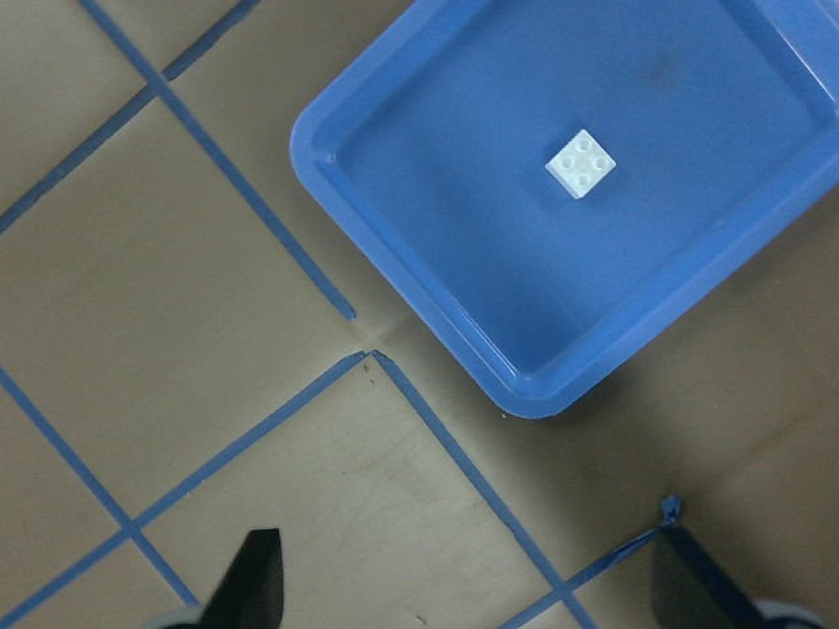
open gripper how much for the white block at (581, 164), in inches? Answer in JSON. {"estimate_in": 1.4}
